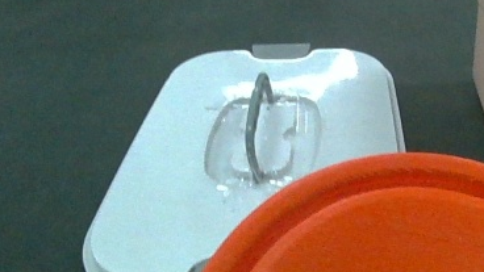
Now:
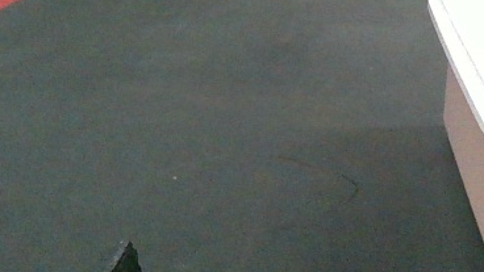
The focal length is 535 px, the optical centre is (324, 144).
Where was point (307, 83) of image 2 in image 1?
[329, 39]
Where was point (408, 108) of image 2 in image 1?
[435, 63]
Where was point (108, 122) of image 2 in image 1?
[128, 86]
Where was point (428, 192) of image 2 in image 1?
[457, 151]
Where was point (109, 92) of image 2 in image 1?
[128, 55]
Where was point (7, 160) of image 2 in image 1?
[29, 127]
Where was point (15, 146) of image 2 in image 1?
[36, 113]
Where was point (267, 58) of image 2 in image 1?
[287, 14]
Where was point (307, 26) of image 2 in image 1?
out of view
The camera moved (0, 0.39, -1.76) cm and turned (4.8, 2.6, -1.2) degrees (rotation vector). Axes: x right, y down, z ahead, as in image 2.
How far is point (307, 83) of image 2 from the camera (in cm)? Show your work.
Match in image 1: (329, 39)
Lens distortion: small
Corrected for the turn = (329, 39) rotated by (-4.8, -2.6, 1.2) degrees = (306, 85)
Disparity in y = 85 - 83 = 2 px, too small to triangulate
Depth by eye ≈ 69.7 cm
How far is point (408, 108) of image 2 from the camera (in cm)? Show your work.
Match in image 1: (435, 63)
Lens distortion: small
Corrected for the turn = (435, 63) rotated by (-4.8, -2.6, 1.2) degrees = (410, 111)
Disparity in y = 111 - 108 = 3 px, too small to triangulate
Depth by eye ≈ 63.5 cm
